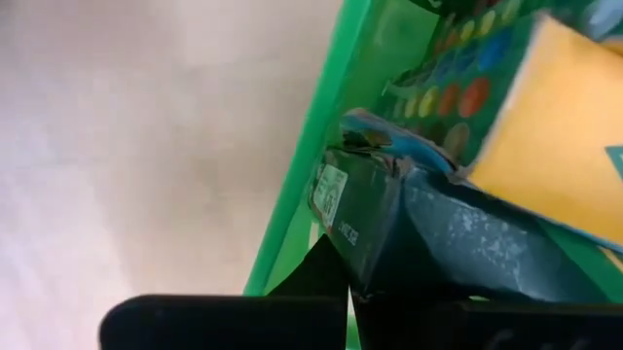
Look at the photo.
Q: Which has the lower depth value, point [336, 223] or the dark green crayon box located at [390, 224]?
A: The dark green crayon box located at [390, 224].
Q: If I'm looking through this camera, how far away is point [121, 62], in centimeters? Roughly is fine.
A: Roughly 11 cm.
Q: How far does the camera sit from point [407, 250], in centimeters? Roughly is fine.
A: Roughly 6 cm.
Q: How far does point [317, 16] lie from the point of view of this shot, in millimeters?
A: Roughly 111 mm.
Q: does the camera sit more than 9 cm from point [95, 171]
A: Yes.
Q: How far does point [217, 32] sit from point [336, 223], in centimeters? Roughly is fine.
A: Roughly 8 cm.
